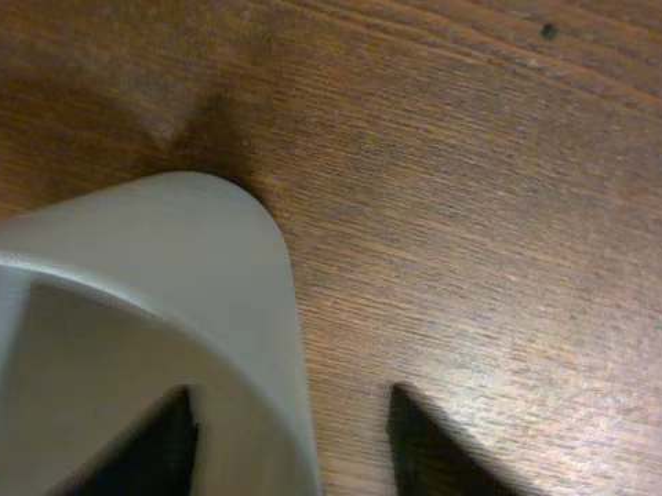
1. Estimate how far from the lens the spot at (305, 64) is. I need it in m. Leave out the unit.
0.118
2. Let me know the depth of the spot at (320, 407). I need it in m. Leave out the unit.
0.160
3. Does the spot at (72, 181) sit beyond the 0.3 m mark from the camera? True or false?
false
4. Please determine how far apart the spot at (320, 407) and the spot at (389, 170) are. I need it in m. Leave out the unit.
0.087
5. Work out how far the spot at (588, 188) is from the camera's viewpoint. I need it in m. Leave out the unit.
0.131
6. distance camera the spot at (509, 128)
I need it in m. Leave out the unit.
0.125
